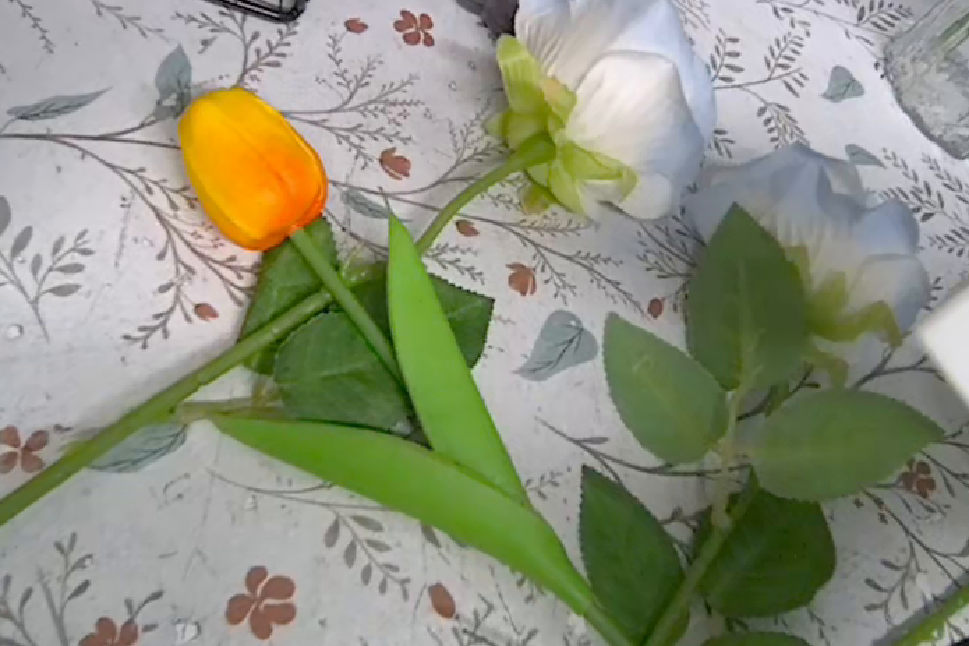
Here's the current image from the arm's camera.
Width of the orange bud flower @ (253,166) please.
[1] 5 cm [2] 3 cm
[2]
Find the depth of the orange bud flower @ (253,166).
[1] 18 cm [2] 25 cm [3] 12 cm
[2]
